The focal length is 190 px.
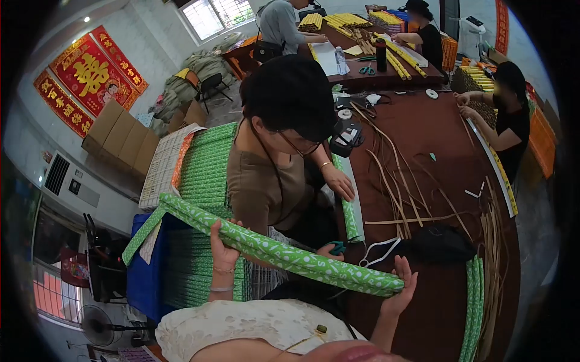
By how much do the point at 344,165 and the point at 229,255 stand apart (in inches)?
22.36

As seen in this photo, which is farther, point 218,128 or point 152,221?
point 218,128

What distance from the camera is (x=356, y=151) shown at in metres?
0.76

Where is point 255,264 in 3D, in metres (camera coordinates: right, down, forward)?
(-0.190, 0.531, 1.133)

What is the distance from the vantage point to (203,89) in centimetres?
253.5

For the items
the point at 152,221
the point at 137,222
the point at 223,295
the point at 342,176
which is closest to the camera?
the point at 223,295

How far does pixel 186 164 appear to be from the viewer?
1.14m

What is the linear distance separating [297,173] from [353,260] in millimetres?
373

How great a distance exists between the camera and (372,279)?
1.080 feet

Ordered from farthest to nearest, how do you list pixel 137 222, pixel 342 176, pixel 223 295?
pixel 137 222 > pixel 342 176 > pixel 223 295

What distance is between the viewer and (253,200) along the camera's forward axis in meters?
0.51

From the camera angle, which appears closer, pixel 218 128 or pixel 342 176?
pixel 342 176

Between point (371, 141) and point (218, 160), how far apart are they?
0.86 m

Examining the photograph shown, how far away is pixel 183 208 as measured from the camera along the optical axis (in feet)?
1.49

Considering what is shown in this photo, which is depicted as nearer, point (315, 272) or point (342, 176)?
point (315, 272)

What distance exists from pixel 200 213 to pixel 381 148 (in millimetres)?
756

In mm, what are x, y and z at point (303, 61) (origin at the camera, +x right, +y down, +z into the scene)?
(38, -239, 302)

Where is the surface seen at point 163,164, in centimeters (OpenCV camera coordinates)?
(-85.4, -14.2, 110.8)

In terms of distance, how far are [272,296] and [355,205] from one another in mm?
525

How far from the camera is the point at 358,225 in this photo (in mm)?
619

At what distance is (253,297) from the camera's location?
3.207ft

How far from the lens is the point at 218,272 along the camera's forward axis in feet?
1.22

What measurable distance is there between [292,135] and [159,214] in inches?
34.79
